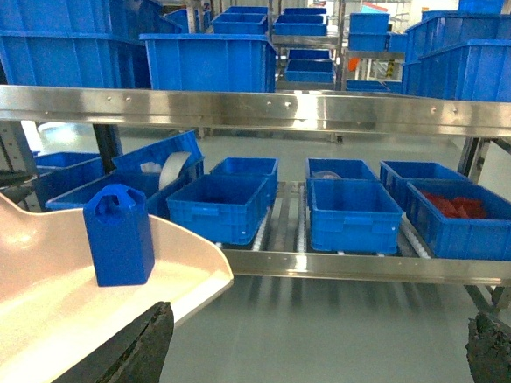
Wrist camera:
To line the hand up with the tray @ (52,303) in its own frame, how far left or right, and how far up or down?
In the tool frame, pointing the fingers straight at the tray @ (52,303) calls for a shift of 8.3 inches left and 5.7 inches down.
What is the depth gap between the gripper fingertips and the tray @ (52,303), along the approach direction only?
The tray @ (52,303) lies ahead of the gripper tips, along the gripper axis, by 5.4 inches.
